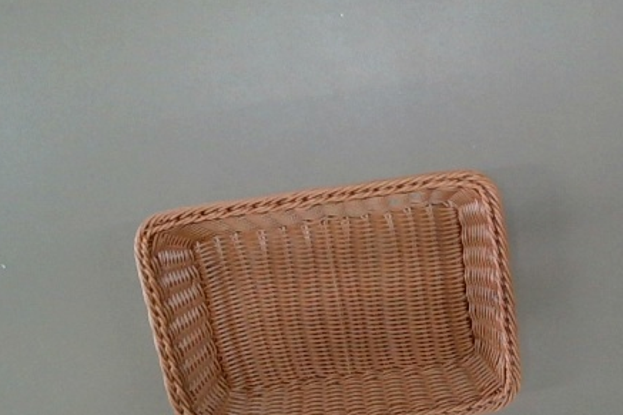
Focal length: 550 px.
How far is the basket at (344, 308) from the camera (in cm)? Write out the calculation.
Actual size ≈ 34.1 cm
Opposite edges: (155, 334), (511, 287)
Apparent size = sqrt((511 - 155)^2 + (334 - 287)^2) = 359 px
Distance from the camera = focal length * actual size / apparent size = 550 * 34.1 / 359 = 52.2 cm
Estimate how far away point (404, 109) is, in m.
0.55
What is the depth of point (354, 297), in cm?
57.8
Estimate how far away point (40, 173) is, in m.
0.56
